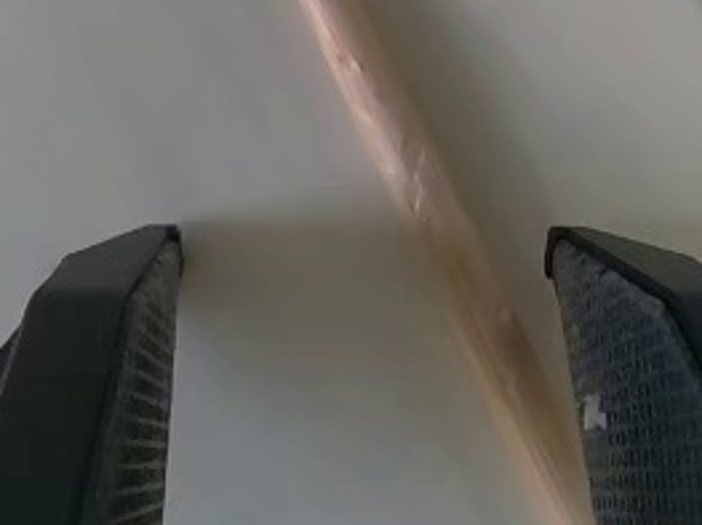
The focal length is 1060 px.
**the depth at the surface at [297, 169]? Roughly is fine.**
Approx. 11 centimeters.

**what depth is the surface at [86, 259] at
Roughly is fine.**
Approx. 10 centimeters.

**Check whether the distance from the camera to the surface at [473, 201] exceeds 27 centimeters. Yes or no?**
No.

